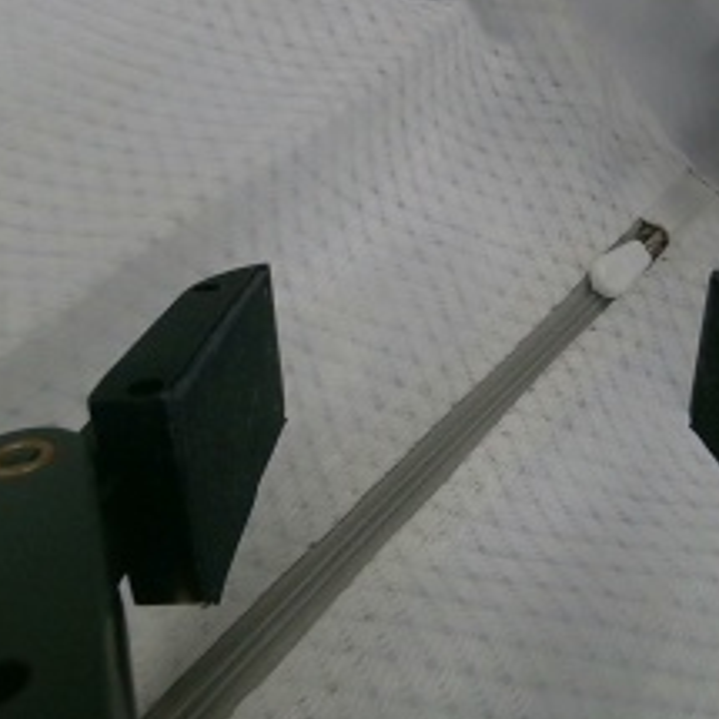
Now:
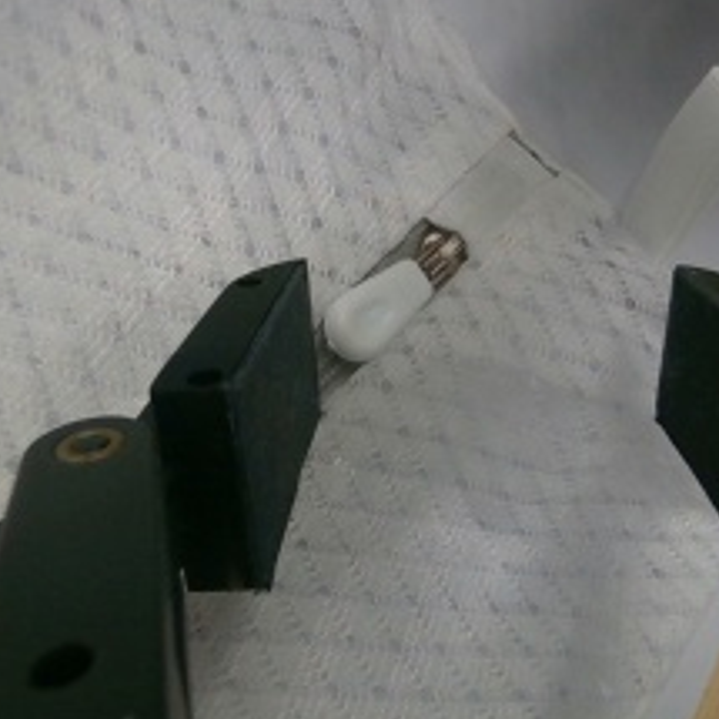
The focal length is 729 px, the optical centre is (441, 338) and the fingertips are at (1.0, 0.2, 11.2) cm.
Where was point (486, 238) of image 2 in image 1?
[679, 232]
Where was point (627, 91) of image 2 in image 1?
out of view
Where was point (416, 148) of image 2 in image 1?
[632, 176]
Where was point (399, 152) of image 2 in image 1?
[623, 178]
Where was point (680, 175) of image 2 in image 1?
out of view
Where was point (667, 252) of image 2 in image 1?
out of view
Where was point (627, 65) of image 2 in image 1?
out of view
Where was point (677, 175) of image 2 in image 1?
out of view
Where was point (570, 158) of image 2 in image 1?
out of view
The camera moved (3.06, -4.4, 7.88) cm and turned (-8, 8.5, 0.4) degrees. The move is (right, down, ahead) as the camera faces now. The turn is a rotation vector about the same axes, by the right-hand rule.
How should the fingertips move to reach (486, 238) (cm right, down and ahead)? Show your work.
Match in image 1: (679, 232)
Lens distortion: small
Corrected for the turn = (679, 232) rotated by (8, -8.5, -0.4) degrees = (568, 130)
Shift in y = 130 − 238 = -108 px
Pixels from centre = 130 − 338 = -208 px
Depth = (focal length × move down − pixels from centre × move ahead) / shift = (729 × (-4.4) − (-208) × 7.88) / (-108) = (-3207.6 − (-1639.04)) / (-108) = -1568.56 / (-108) = 14.5 cm
Right of the camera = (x − centre x) × depth / focal length = (486 − 441) × 14.5 / 729 = 0.9 cm
Down from the camera = (y − centre y) × depth / focal length = (238 − 338) × 14.5 / 729 = -2.0 cm
From the fingertips = (right, down, depth) − fingertips = (0.9, -2.0, 14.5) − (1.0, 0.2, 11.2) = (-0.1, -2.2, 3.3) cm
Between the fingers? no
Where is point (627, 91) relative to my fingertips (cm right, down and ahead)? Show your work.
Match in image 1: out of view, so can't triangulate
Depth by eye ≈ 17.9 cm
Right of the camera = (x − centre x) × depth / focal length = (627 − 441) × 17.9 / 729 = 4.6 cm
Down from the camera = (y − centre y) × depth / focal length = (91 − 338) × 17.9 / 729 = -6.1 cm
From the fingertips = (right, down, depth) − fingertips = (4.6, -6.1, 17.9) − (1.0, 0.2, 11.2) = (3.6, -6.3, 6.7) cm
Between the fingers? no
